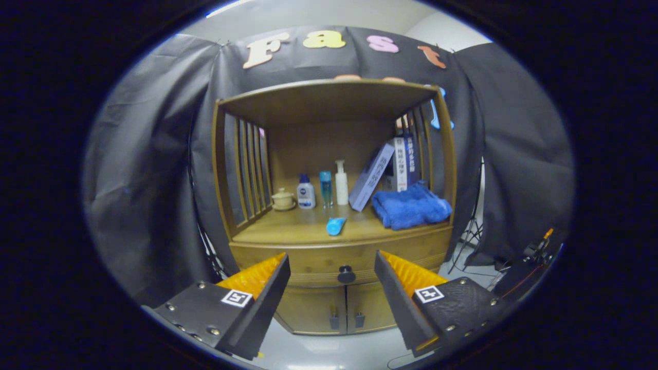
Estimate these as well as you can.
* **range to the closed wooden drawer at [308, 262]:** 13.6 inches.
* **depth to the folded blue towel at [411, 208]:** 14.0 inches.
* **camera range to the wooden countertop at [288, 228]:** 17.1 inches.
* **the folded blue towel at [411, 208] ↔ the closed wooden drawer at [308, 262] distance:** 10.7 inches.
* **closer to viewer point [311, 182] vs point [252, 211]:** Point [252, 211].
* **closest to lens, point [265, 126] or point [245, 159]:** Point [245, 159].
